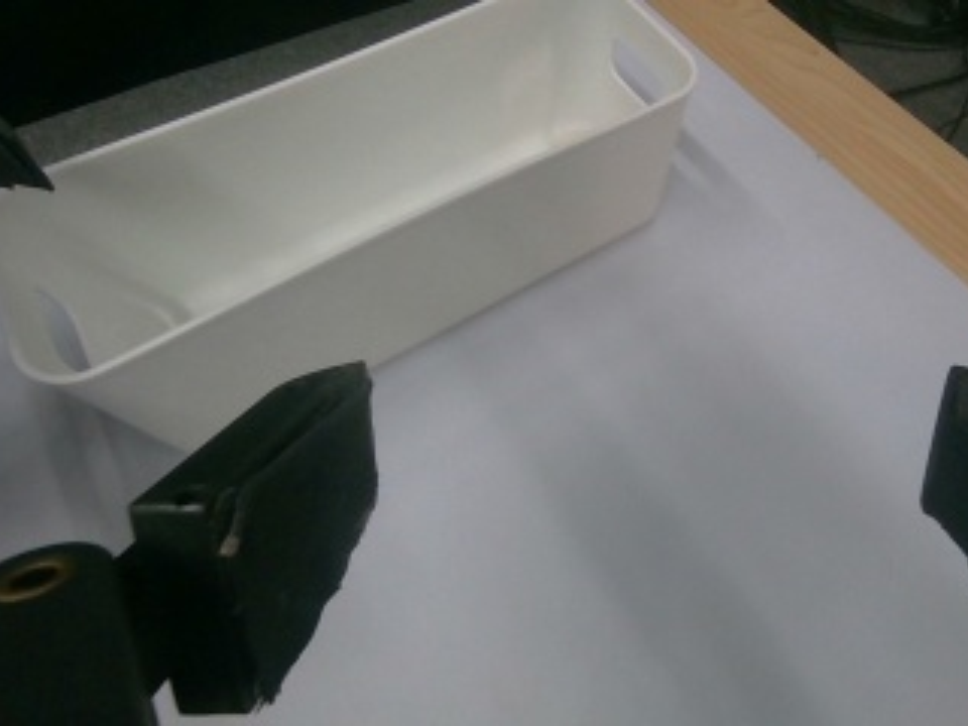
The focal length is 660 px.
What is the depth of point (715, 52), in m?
0.459
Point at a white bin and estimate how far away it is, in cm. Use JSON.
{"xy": [264, 243], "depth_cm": 32.7}
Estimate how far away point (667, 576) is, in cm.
27.7
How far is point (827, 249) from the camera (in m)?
0.357
